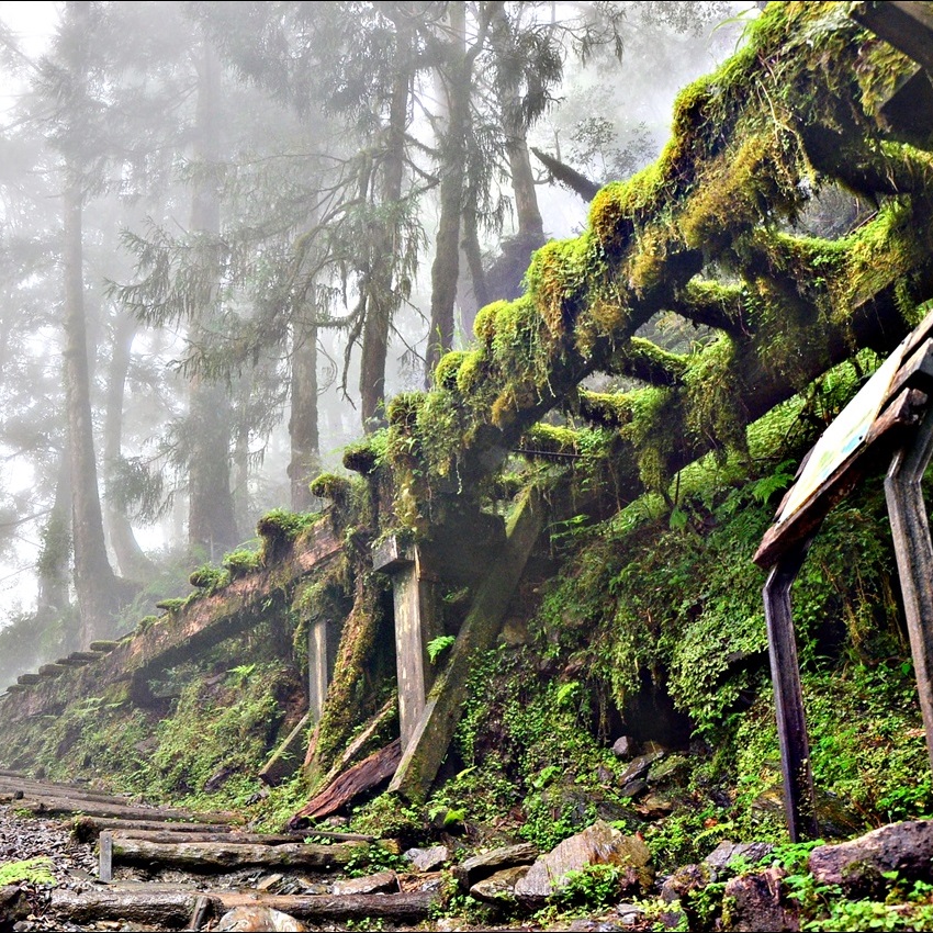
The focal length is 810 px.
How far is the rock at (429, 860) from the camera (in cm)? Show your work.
Edges: (405, 858), (449, 853)
Actual span: about 28.5 cm
Span in the image = sqrt((449 - 405)^2 + (858 - 853)^2) = 44 px
Distance from the camera = focal length * actual span / span in the image = 810 * 28.5 / 44 = 524.7 cm
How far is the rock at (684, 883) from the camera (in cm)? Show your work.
Edges: (659, 894), (711, 869)
Actual span: about 27.1 cm
Span in the image = sqrt((711 - 659)^2 + (894 - 869)^2) = 58 px
Distance from the camera = focal length * actual span / span in the image = 810 * 27.1 / 58 = 378.5 cm
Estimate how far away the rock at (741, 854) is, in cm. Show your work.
Edges: (702, 867), (771, 843)
Actual span: about 34.0 cm
Span in the image = sqrt((771 - 702)^2 + (867 - 843)^2) = 73 px
Distance from the camera = focal length * actual span / span in the image = 810 * 34.0 / 73 = 377.3 cm
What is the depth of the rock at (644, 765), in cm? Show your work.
Edges: (620, 785), (658, 749)
Actual span: about 34.7 cm
Span in the image = sqrt((658 - 620)^2 + (785 - 749)^2) = 52 px
Distance from the camera = focal length * actual span / span in the image = 810 * 34.7 / 52 = 540.5 cm
